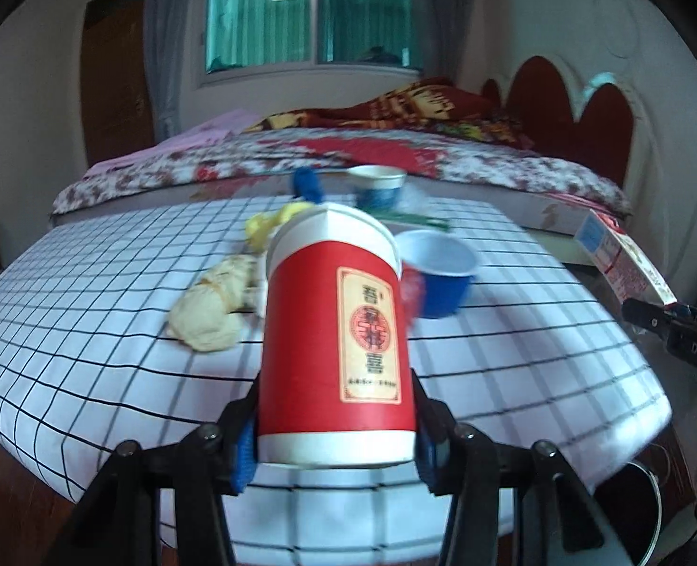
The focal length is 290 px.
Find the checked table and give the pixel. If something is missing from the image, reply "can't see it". (106, 338)
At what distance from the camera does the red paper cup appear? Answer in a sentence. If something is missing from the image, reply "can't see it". The z-distance from the camera to the red paper cup is 6.8cm.
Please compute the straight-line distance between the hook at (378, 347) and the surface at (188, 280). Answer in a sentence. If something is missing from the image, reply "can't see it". can't see it
